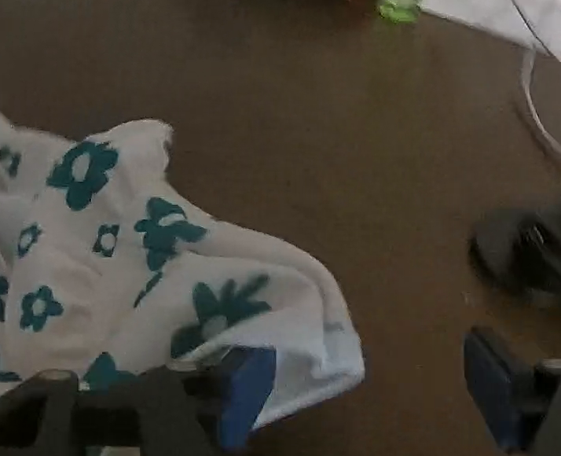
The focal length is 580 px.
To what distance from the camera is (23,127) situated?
260mm

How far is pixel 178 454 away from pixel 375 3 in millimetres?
405

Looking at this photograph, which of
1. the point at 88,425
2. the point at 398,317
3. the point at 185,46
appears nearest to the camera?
the point at 88,425

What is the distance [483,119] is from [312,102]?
94 millimetres

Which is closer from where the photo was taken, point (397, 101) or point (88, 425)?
point (88, 425)

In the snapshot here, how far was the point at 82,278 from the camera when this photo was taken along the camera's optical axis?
0.153 m

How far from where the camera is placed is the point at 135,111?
276mm

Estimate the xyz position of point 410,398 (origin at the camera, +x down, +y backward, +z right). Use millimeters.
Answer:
(52, -170, 38)

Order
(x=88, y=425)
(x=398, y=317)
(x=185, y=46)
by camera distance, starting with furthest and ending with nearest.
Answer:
(x=185, y=46) → (x=398, y=317) → (x=88, y=425)

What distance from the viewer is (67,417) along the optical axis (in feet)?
0.262

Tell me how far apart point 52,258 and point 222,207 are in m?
0.086

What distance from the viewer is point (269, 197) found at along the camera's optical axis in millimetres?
236

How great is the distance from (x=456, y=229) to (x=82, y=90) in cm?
19.8

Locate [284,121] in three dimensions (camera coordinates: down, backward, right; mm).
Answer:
(-51, -280, 2)

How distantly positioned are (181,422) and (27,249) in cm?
10.0

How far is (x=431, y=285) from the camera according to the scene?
0.678 ft

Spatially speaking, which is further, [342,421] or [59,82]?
[59,82]

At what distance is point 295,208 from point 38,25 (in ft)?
0.775

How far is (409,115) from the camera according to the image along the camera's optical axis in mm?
295

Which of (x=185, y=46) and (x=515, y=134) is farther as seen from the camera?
(x=185, y=46)

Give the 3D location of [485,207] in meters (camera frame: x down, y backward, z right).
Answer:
(-0.008, -0.243, 0.088)

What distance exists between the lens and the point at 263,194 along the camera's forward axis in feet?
0.778

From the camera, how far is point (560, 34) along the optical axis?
0.391 metres
